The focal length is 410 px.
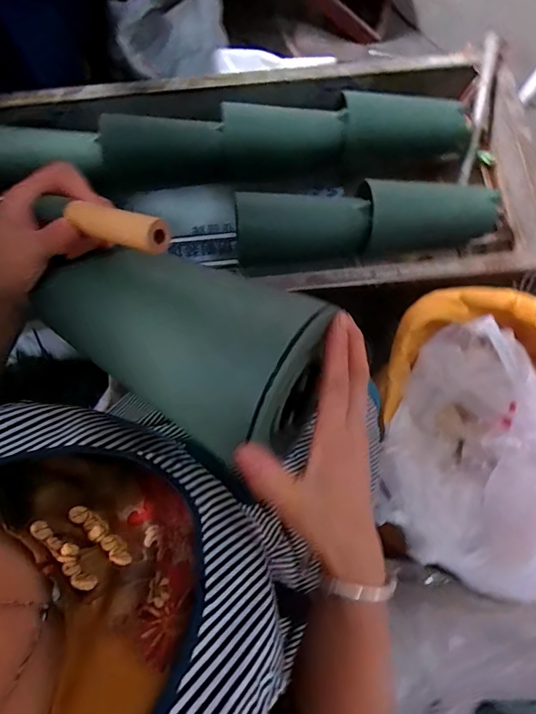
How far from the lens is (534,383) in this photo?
0.63m

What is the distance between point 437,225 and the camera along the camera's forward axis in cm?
77.0

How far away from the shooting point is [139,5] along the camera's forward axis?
1309 millimetres

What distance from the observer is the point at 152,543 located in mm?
257

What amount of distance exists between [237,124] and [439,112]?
39.4 cm

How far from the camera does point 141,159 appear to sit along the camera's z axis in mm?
938

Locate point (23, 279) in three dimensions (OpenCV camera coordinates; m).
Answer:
(-0.196, -0.062, 0.330)

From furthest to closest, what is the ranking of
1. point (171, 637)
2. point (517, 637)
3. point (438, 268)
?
point (438, 268), point (517, 637), point (171, 637)

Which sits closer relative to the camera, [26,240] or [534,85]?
[26,240]

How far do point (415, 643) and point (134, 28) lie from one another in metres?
1.75

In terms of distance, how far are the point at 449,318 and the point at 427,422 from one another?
168 millimetres

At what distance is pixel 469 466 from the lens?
0.64 m

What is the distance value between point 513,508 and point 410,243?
491 millimetres

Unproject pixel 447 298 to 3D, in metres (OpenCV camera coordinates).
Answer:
(0.282, -0.092, 0.649)

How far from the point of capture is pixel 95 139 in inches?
33.82

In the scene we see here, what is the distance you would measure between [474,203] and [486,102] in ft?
0.81

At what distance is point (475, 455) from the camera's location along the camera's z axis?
64.3 cm

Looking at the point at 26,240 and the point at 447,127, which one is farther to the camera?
the point at 447,127

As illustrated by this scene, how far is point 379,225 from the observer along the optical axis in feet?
2.42

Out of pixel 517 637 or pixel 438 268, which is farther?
pixel 438 268

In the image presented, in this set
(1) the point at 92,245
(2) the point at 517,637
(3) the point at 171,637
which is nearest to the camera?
(3) the point at 171,637

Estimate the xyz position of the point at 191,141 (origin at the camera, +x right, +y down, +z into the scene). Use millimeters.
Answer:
(-164, -464, 886)

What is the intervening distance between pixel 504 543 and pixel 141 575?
514 millimetres
